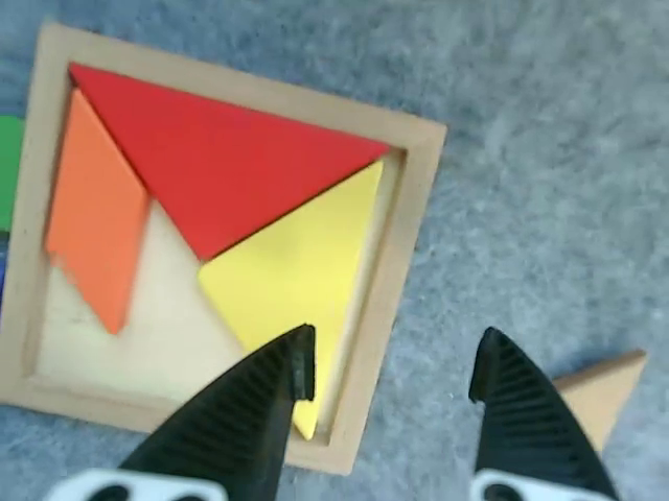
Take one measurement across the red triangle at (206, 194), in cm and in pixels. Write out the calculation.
True size ≈ 4.5 cm
Endpoints: (193, 247), (230, 104)
Apparent size = √((230 − 193)² + (247 − 104)²) = 148 px
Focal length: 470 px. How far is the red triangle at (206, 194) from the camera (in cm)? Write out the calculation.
Depth = focal length × true size / apparent size = 470 × 4.5 / 148 = 14.3 cm
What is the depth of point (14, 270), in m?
0.146
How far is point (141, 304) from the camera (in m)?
0.156
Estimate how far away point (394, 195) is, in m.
0.148
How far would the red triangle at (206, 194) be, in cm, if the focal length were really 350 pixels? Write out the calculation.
Depth = focal length × true size / apparent size = 350 × 4.5 / 148 = 10.6 cm
